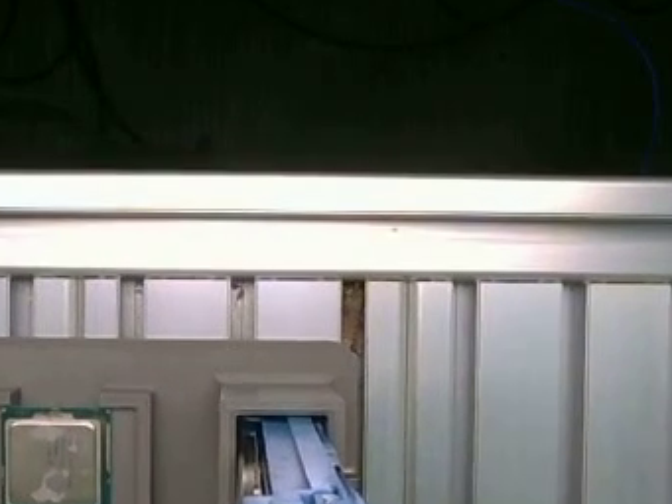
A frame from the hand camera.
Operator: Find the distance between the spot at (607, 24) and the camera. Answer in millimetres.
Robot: about 1172 mm
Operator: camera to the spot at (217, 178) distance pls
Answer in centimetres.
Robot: about 27.7 cm
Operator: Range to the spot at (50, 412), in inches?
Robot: about 9.9 in
